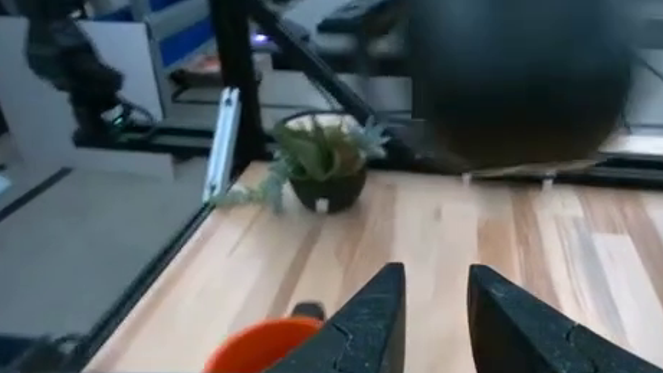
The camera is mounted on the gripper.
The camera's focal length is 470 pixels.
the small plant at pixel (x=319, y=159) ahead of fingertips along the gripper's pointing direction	39.7cm
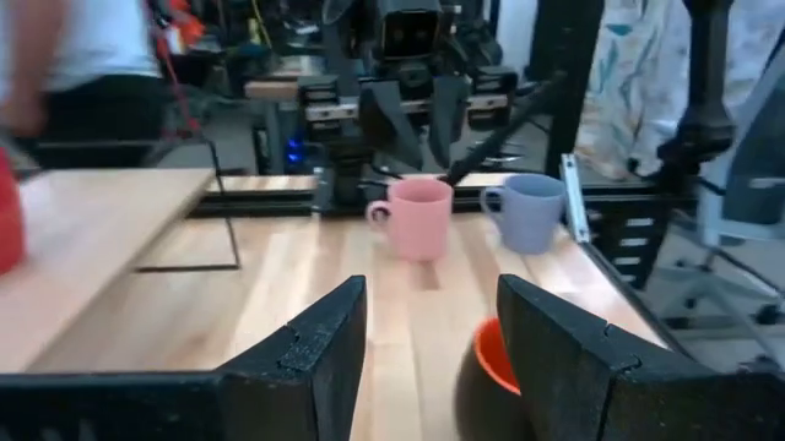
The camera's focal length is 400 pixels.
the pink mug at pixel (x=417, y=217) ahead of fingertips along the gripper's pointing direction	39.9cm
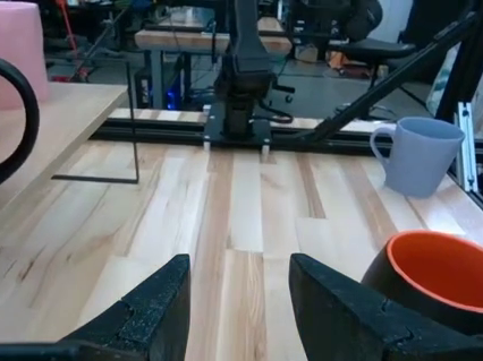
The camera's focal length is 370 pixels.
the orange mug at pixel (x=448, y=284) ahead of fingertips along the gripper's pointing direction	16.0cm
